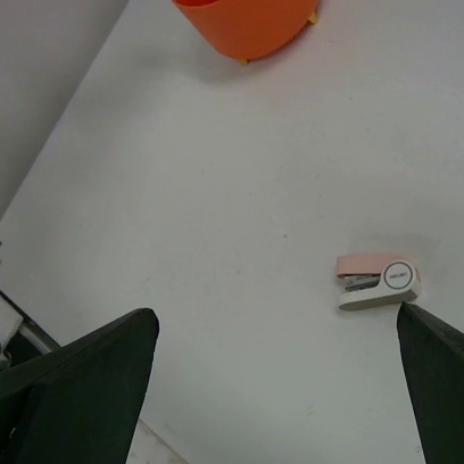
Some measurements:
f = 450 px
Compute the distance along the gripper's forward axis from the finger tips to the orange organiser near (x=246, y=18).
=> About 14.7 inches.
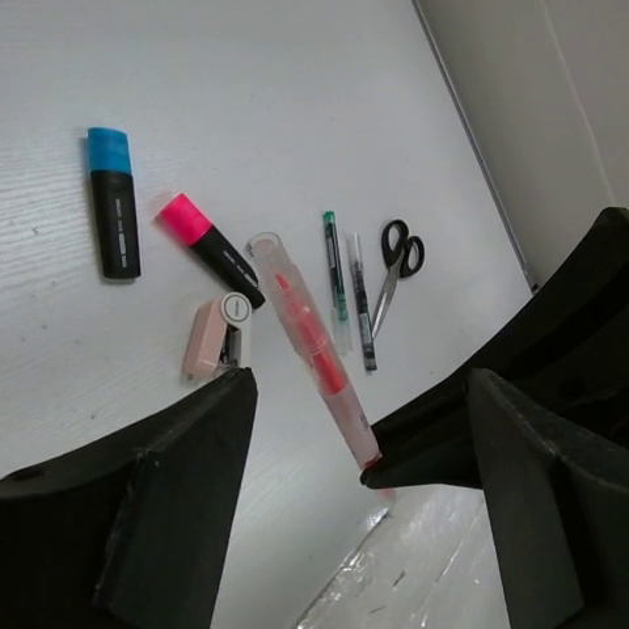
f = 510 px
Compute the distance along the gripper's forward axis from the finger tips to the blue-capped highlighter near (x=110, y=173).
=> About 8.5 inches.
